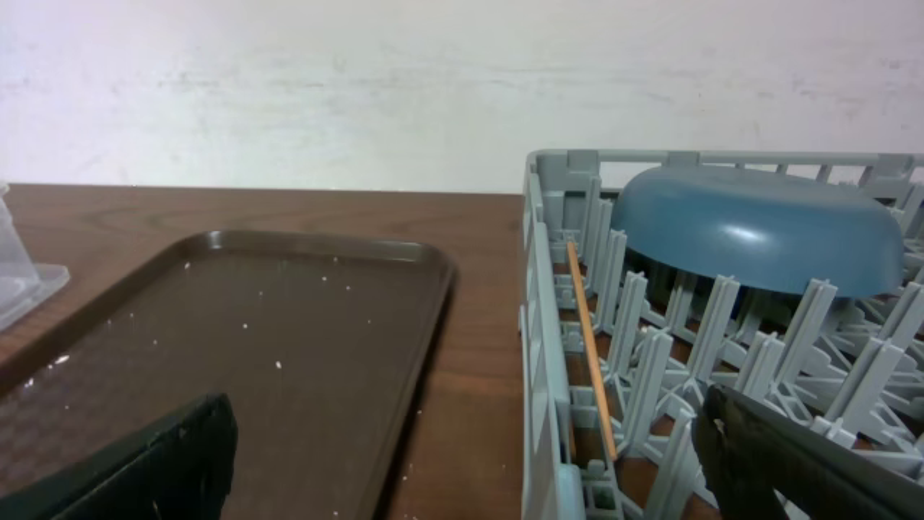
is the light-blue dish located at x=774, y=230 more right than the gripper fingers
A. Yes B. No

A

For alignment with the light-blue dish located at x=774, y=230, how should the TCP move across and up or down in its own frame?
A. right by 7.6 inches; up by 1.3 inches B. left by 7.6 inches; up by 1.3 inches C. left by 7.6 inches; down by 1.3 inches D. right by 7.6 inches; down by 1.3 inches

D

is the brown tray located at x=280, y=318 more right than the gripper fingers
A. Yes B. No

B

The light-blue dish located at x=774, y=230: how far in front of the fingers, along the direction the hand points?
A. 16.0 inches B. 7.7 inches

B

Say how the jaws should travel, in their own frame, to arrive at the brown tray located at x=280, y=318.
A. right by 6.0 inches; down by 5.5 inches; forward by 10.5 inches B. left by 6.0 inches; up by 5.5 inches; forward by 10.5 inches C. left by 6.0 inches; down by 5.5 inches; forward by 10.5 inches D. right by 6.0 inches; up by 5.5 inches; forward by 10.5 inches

C

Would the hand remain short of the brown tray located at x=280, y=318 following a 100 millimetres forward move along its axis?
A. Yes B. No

A

